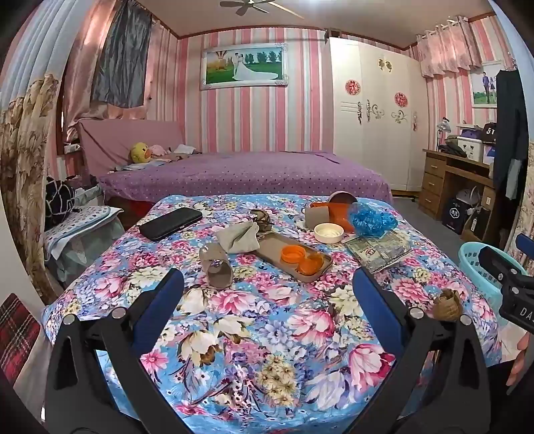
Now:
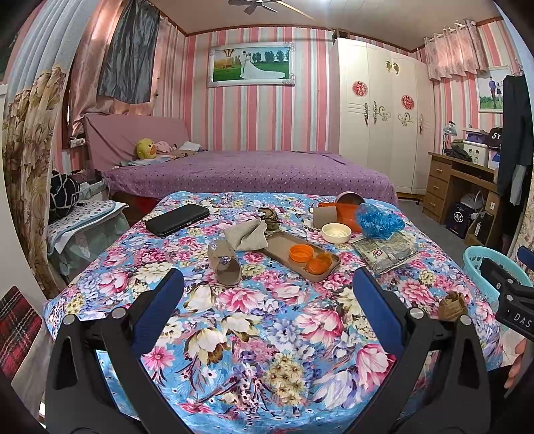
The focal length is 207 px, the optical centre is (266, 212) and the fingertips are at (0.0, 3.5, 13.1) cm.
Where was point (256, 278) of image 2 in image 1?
[248, 280]
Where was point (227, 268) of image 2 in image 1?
[219, 271]
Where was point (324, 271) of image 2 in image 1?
[316, 272]
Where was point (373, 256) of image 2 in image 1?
[366, 256]
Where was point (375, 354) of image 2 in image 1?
[368, 354]
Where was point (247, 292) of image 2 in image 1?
[238, 295]
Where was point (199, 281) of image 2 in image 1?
[191, 284]
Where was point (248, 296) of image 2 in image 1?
[240, 299]
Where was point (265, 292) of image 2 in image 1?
[257, 294]
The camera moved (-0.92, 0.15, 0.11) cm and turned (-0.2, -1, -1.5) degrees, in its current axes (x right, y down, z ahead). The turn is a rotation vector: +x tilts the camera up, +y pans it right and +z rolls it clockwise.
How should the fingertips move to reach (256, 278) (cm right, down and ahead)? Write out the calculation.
In image 1: (248, 280)
Lens distortion: small
Corrected for the turn = (248, 280) rotated by (0.2, 1, 1.5) degrees = (250, 279)
Disparity in x = 250 - 256 = -6 px, too small to triangulate
Depth: about 29.0 cm
Right of the camera: about -1.4 cm
Down from the camera: about 9.6 cm
Offset = (right, down, depth) - fingertips = (-1.4, 9.6, 29.0) - (0.0, 3.5, 13.1) = (-1.4, 6.1, 15.9) cm
If I closed now, would that point be between the fingertips? no
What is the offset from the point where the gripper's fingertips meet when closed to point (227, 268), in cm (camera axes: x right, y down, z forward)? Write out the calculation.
In image 1: (219, 271)
Lens distortion: small
Corrected for the turn = (219, 271) rotated by (0.2, 1, 1.5) degrees = (221, 269)
Disparity in x = 221 - 227 = -6 px, too small to triangulate
Depth: about 26.8 cm
Right of the camera: about -5.3 cm
Down from the camera: about 7.6 cm
Offset = (right, down, depth) - fingertips = (-5.3, 7.6, 26.8) - (0.0, 3.5, 13.1) = (-5.3, 4.1, 13.7) cm
If I closed now, would that point be between the fingertips? no
